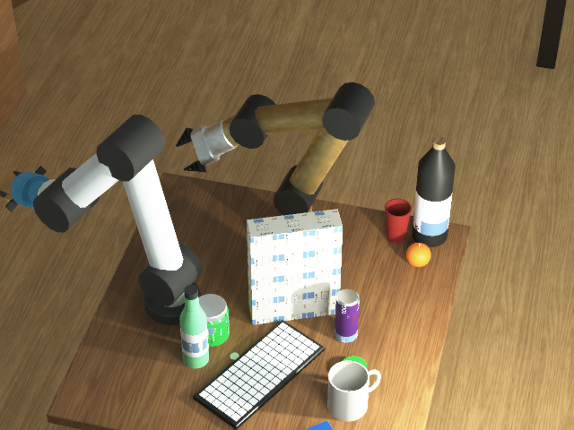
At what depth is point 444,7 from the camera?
17.128 ft

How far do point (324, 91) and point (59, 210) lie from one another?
2014 millimetres

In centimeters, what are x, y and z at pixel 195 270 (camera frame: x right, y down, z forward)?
(-21.3, 13.0, 314.5)

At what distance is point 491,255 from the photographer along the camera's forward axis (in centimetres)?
426.3

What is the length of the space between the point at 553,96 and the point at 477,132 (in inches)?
13.81

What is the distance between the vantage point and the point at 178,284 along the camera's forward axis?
3.10 metres

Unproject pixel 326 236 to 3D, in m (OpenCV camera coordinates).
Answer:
(0.089, 0.047, 3.017)

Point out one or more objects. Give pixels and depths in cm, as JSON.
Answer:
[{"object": "cup", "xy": [396, 219], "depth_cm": 330.6}, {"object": "bottle", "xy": [194, 331], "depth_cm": 299.7}]

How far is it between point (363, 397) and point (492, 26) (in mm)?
2530

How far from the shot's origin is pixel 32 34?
509.6 centimetres

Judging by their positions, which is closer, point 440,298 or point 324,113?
point 324,113

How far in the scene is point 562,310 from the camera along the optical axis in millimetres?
4098

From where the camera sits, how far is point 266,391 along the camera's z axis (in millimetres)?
3019

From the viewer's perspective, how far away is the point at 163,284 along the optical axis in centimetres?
309.1

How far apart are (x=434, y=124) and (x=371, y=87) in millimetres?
295

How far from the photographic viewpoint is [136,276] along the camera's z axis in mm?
3294

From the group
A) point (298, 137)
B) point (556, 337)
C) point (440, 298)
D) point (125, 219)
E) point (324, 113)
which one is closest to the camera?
point (324, 113)

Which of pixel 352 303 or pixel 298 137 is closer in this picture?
pixel 352 303
